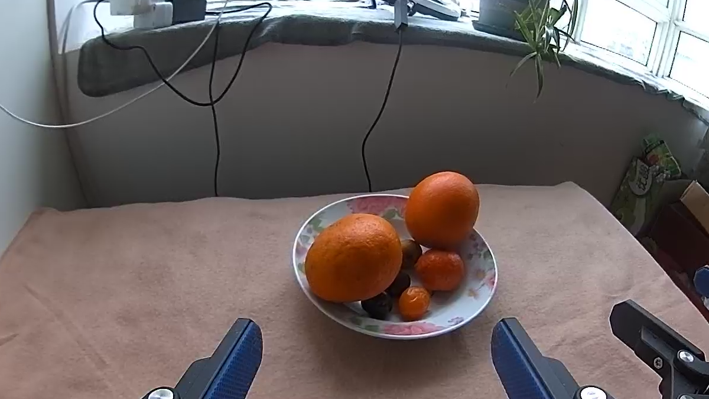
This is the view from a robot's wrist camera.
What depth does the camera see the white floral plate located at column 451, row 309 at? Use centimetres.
Around 28.1cm.
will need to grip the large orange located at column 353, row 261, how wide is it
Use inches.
Around 2.7in.
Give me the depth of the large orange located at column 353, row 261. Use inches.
Around 9.4in.
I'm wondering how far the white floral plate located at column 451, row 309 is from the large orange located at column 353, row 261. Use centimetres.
Around 9.6cm.
